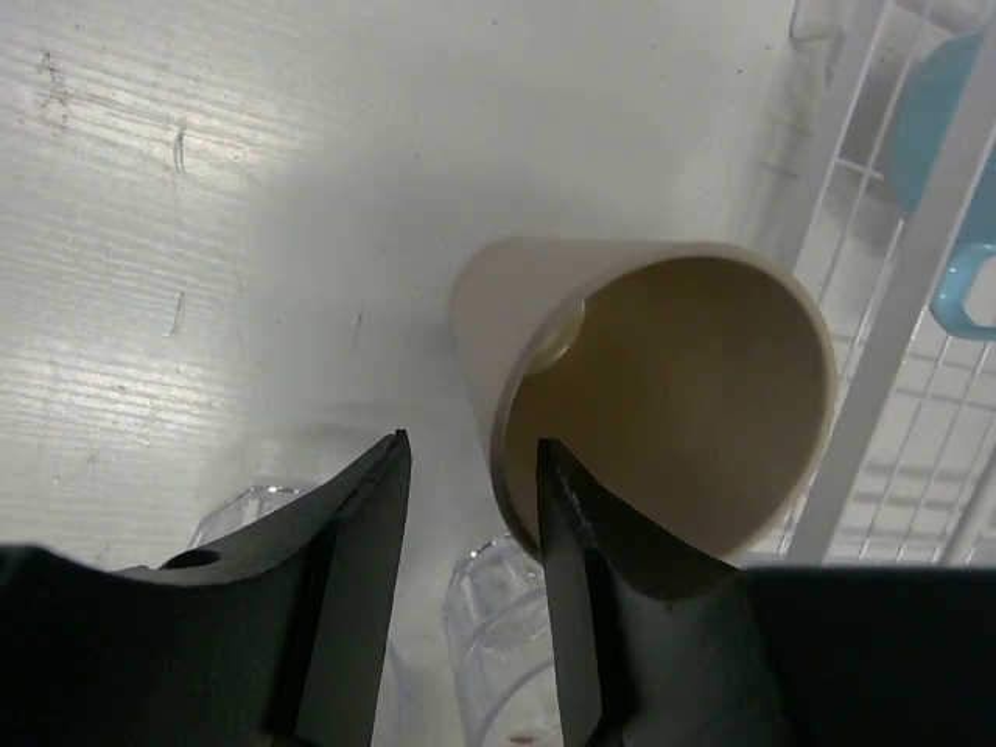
gripper tip distance to the tan cup at pixel (676, 361) = 80 mm
the light blue cup at pixel (928, 101) lateral offset relative to the gripper = 165 mm right
the dish rack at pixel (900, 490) observed depth = 360 mm
L/R offset from the gripper to the dish rack = 246 mm right
the light blue cup at pixel (928, 101) camera depth = 224 mm
